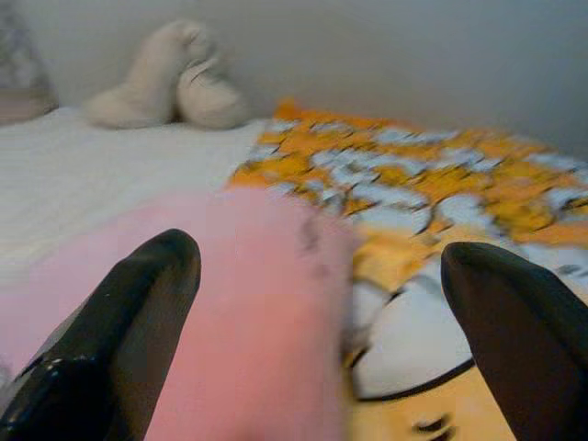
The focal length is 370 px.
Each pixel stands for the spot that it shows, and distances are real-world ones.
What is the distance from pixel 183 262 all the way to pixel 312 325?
5.64 inches

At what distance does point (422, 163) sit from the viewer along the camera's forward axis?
809 millimetres

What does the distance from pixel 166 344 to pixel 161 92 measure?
1122 millimetres

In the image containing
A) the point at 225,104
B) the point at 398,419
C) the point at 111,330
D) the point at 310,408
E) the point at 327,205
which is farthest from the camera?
the point at 225,104

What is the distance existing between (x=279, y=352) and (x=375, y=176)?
0.574 meters

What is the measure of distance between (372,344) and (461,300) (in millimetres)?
198

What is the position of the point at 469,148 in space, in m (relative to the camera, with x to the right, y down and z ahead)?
(0.434, -0.170, 0.920)

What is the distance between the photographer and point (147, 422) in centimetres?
7.5

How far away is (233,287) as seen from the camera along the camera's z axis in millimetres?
220

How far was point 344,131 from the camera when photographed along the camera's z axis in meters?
1.024

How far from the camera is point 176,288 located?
8.7 cm

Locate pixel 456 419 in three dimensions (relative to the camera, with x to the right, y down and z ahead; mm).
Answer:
(98, 122, 223)

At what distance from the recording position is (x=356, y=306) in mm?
324

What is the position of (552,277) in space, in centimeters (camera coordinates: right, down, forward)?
(5.3, 1.2, 7.6)

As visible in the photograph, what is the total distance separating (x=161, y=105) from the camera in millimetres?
1089

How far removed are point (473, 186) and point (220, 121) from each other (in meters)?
0.690

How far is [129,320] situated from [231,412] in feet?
0.384

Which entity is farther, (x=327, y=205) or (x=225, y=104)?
(x=225, y=104)

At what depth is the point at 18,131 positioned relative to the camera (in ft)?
3.337

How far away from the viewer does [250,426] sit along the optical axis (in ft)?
0.520

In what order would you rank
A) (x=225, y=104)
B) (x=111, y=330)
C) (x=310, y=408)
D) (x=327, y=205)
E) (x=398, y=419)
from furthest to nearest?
1. (x=225, y=104)
2. (x=327, y=205)
3. (x=398, y=419)
4. (x=310, y=408)
5. (x=111, y=330)

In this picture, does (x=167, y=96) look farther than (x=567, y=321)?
Yes

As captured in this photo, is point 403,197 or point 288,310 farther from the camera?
point 403,197
